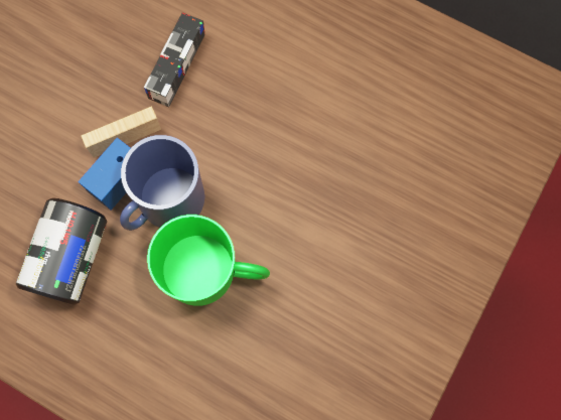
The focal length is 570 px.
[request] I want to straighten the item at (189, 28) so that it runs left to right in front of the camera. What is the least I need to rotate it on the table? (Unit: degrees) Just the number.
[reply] 67
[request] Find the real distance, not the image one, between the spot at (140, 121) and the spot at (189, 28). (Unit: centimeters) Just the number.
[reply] 14.0
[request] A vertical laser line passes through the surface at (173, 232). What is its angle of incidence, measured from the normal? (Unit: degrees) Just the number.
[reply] 89
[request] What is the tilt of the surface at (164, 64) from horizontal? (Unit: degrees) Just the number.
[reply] 0
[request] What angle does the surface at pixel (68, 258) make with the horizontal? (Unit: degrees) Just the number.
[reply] 33
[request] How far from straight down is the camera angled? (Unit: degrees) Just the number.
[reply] 14
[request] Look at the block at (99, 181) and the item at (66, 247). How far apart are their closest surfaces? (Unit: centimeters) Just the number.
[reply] 1.4
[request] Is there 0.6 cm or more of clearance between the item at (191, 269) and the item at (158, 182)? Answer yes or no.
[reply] Yes
